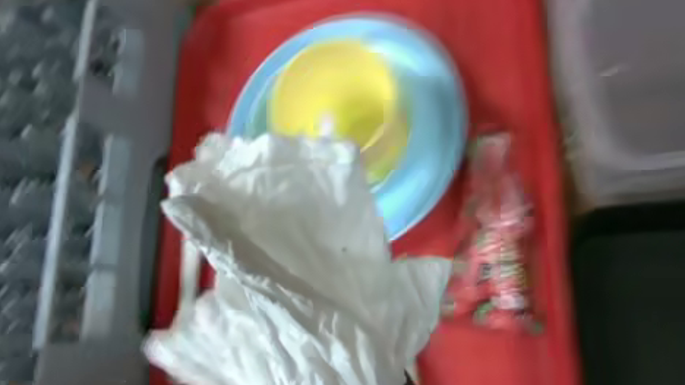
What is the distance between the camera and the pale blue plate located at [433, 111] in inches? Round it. 13 inches
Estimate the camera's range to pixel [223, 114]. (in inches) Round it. 16 inches
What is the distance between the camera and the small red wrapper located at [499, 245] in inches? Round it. 12 inches
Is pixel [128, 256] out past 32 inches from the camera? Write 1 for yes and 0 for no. 0
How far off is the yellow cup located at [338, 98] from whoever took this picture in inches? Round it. 11 inches
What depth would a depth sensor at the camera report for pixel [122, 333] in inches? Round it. 14 inches
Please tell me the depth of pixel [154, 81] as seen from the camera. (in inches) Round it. 16 inches
